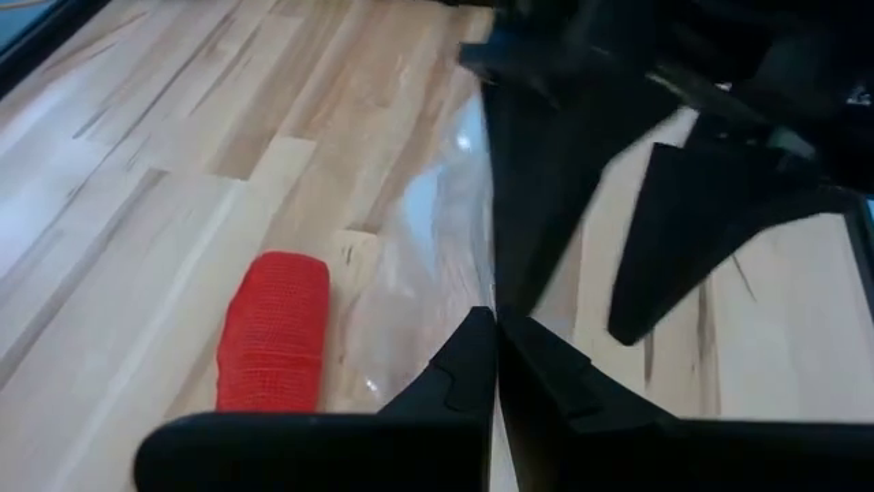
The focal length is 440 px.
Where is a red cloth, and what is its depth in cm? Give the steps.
Position in the image: (271, 343)
Opposite edges: (224, 328), (323, 340)
Apparent size = √((323 - 224)² + (340 - 328)²) = 100 px
True size ≈ 6.0 cm
Distance from the camera = focal length × true size / apparent size = 440 × 6.0 / 100 = 26.4 cm
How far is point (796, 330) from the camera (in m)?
0.287
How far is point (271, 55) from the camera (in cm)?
44.4
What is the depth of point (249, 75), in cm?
42.9
